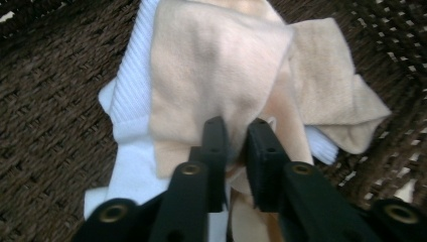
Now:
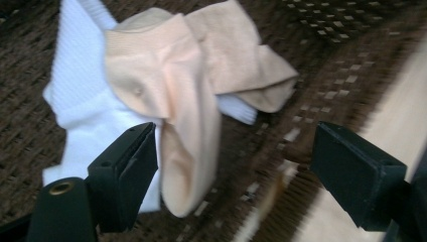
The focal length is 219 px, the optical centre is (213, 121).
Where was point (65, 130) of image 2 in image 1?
[117, 144]
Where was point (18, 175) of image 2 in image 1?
[51, 193]
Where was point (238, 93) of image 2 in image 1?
[322, 126]
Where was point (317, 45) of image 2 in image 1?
[402, 82]
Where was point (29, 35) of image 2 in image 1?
[91, 25]
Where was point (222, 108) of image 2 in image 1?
hidden
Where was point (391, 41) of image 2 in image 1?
out of view
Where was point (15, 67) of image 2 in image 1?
[69, 59]
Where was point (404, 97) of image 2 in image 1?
out of view
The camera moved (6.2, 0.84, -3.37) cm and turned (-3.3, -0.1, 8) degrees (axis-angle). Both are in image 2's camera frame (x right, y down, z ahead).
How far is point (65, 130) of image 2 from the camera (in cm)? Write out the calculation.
Same point in image 1: (117, 144)
Lens distortion: small
Corrected for the turn = (117, 144) rotated by (3.3, 0.1, -8) degrees = (121, 144)
Shift in x = 121 - 65 = 56 px
Pixels from centre = 121 - 213 = -92 px
Depth = (focal length * move right - pixels from centre * move ahead) / shift = (219 * 6.2 - (-92) * (-3.37)) / 56 = (1357.8 - 310.04) / 56 = 1047.76 / 56 = 18.7 cm
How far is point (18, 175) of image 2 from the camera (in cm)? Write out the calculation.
Same point in image 1: (51, 193)
Lens distortion: small
Corrected for the turn = (51, 193) rotated by (3.3, 0.1, -8) degrees = (65, 200)
Shift in x = 65 - 18 = 47 px
Pixels from centre = 65 - 213 = -148 px
Depth = (focal length * move right - pixels from centre * move ahead) / shift = (219 * 6.2 - (-148) * (-3.37)) / 47 = (1357.8 - 498.76) / 47 = 859.04 / 47 = 18.3 cm
